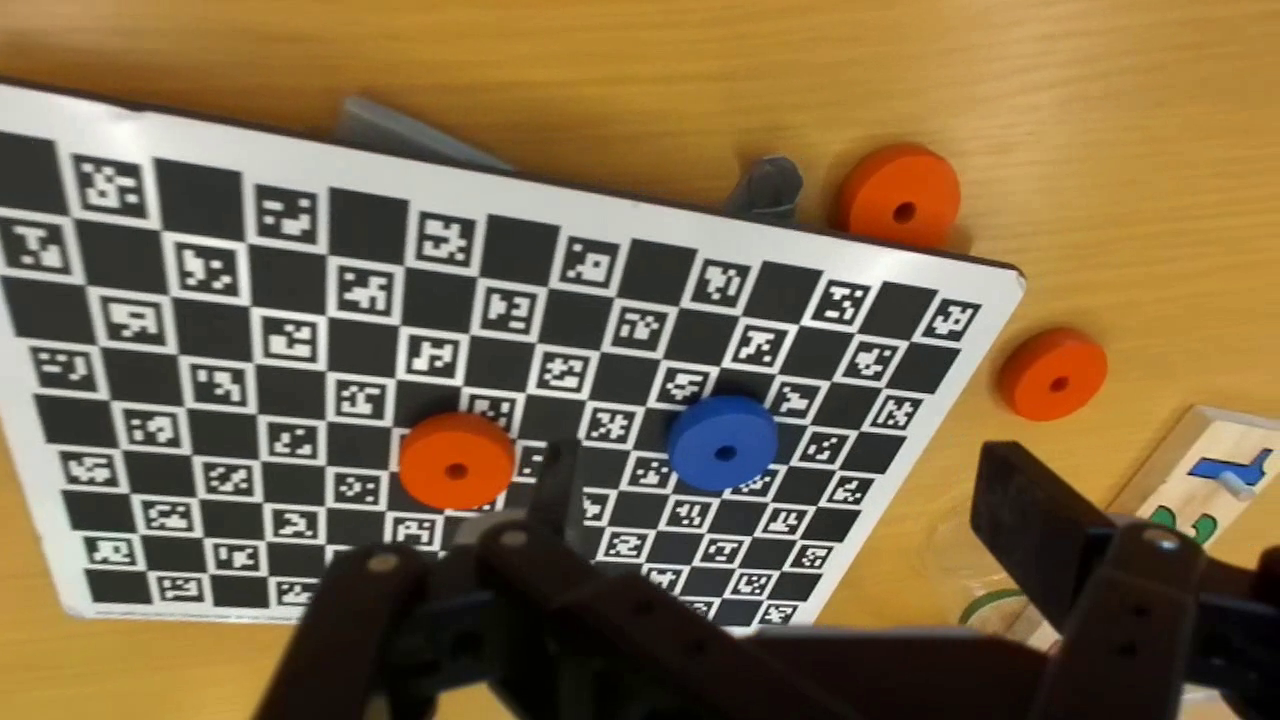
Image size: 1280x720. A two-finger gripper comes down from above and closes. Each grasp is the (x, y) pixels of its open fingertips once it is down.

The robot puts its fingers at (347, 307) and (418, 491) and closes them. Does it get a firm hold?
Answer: No

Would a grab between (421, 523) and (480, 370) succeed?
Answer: Yes

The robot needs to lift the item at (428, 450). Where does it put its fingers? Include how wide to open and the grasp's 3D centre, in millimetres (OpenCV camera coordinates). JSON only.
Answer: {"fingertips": [[366, 446], [546, 459]], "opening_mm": 58, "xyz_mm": [-61, 30, 243]}

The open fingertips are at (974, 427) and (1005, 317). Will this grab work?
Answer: No

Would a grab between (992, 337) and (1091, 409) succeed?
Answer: Yes

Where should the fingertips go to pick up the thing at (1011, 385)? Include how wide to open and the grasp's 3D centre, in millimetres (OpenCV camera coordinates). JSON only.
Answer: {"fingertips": [[983, 422], [1114, 316]], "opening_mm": 59, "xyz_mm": [153, 3, 278]}

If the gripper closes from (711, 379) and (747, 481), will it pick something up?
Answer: Yes

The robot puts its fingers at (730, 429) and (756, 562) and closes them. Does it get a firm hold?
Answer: No

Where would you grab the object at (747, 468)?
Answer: [[638, 460], [805, 411]]

